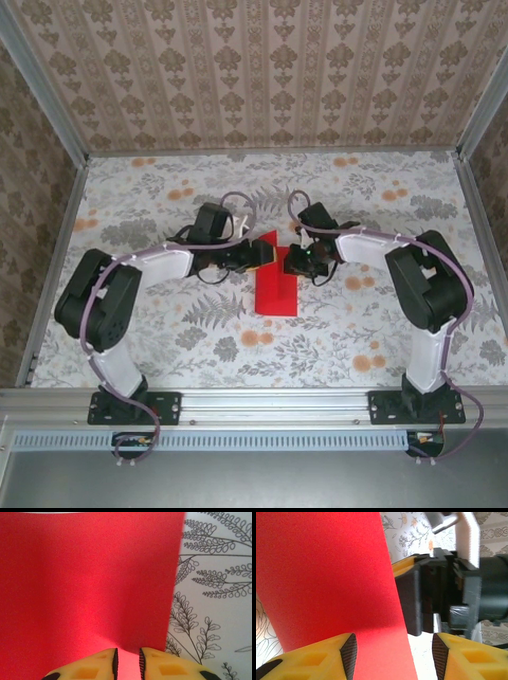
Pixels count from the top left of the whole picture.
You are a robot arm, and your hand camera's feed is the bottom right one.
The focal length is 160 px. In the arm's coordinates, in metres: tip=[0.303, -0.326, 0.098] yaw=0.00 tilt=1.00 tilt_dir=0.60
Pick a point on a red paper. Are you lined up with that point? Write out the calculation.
Red paper: at (327, 563)
Where the gripper would land, going straight down: (323, 623)
Gap right in the picture ≈ -0.028 m, after correcting for the viewing angle (in raw pixels, the point is right of the landing spot)
Gap up in the picture ≈ 0.044 m
Picture right, in the arm's axes = (cos(yaw), sin(yaw)) = (cos(0.00), sin(0.00)) = (1.000, 0.000)
Picture up, in the arm's axes = (-sin(yaw), cos(yaw)) = (0.000, 1.000)
Move = gap right × picture right + gap up × picture up = -0.028 × (1.000, 0.000) + 0.044 × (0.000, 1.000) = (-0.028, 0.044) m
Target = tip + move = (0.303, -0.326) + (-0.028, 0.044) = (0.275, -0.282) m
Length of the move = √((-0.028)² + 0.044²) = 0.052 m
Lined up (within 0.02 m)? 0.052 ≥ 0.02, so no
